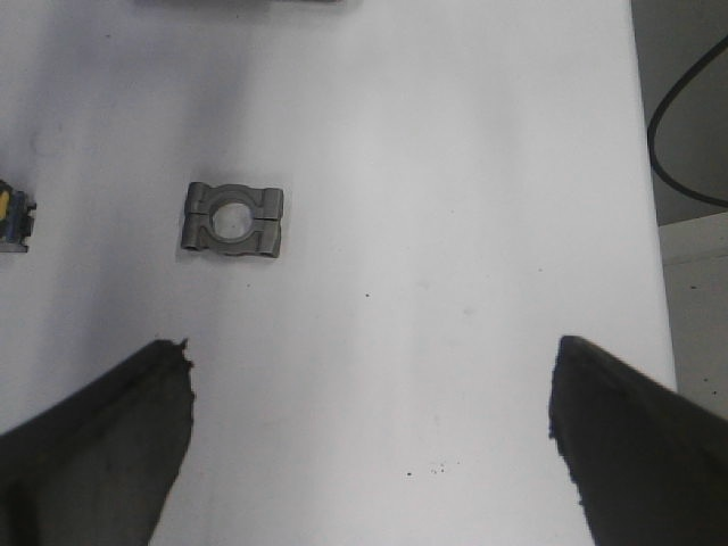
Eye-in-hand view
- From the camera's point of view, which is nearer: the spot at column 131, row 29 or the spot at column 631, row 327?
a. the spot at column 131, row 29
b. the spot at column 631, row 327
- b
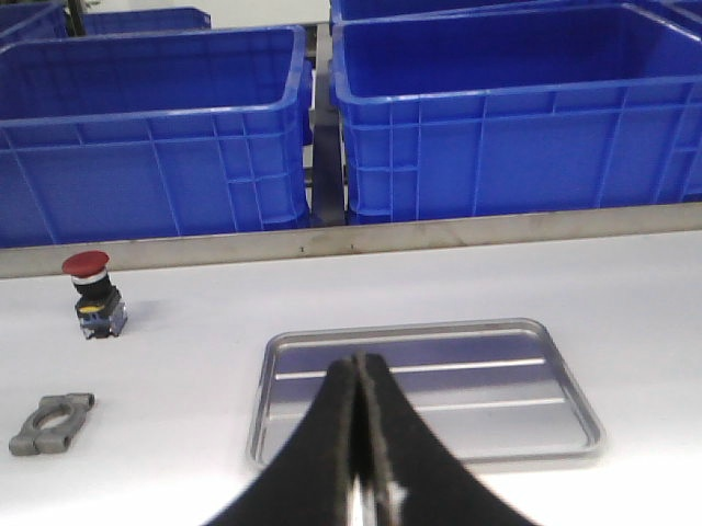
- From the camera's point of view, which is nearer: the spot at column 498, row 58 or the spot at column 532, row 265?
a. the spot at column 532, row 265
b. the spot at column 498, row 58
- a
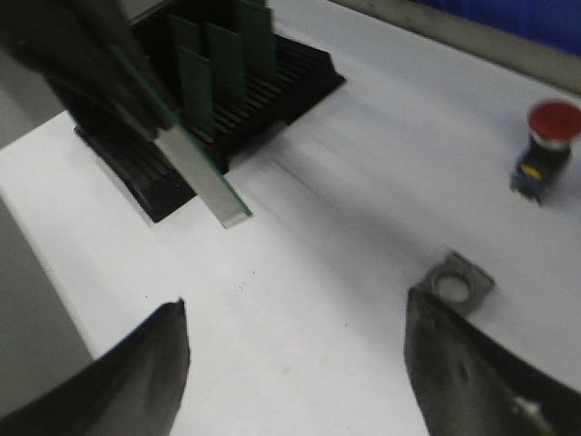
- From the camera's point of view, which is nearer: the spot at column 272, row 315 or the spot at column 434, row 117?
a. the spot at column 272, row 315
b. the spot at column 434, row 117
- a
